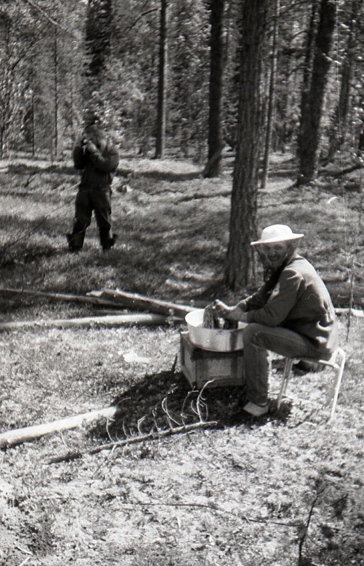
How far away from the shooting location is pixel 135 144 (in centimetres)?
1627

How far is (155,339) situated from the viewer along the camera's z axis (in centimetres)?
688

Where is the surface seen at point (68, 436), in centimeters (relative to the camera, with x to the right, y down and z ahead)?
(-91, 123, 478)

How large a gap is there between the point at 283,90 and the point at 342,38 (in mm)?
3706

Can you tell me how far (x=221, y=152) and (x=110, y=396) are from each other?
1300 centimetres

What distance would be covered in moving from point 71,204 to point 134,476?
1064 centimetres

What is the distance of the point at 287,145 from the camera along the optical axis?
109ft

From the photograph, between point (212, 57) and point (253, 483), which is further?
point (212, 57)

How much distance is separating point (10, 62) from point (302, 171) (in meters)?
8.08

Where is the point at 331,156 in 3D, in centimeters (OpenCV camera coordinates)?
(500, -424, 2003)

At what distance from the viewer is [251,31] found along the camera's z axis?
7165mm

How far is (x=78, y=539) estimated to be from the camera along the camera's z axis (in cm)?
351

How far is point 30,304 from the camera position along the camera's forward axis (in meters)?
8.07

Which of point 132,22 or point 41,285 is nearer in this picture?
point 41,285

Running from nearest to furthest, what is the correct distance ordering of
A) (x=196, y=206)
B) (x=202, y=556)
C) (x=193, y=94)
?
1. (x=202, y=556)
2. (x=196, y=206)
3. (x=193, y=94)

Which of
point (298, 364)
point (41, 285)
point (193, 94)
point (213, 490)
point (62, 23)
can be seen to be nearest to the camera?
point (213, 490)

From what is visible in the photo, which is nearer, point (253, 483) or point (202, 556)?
point (202, 556)

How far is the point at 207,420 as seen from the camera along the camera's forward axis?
4.92m

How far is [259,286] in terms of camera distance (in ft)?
26.0

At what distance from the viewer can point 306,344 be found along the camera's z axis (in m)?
4.72

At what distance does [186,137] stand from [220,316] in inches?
532

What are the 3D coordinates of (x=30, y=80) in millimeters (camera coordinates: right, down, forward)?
(-2624, -3516, 10413)

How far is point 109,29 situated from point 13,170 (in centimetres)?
609
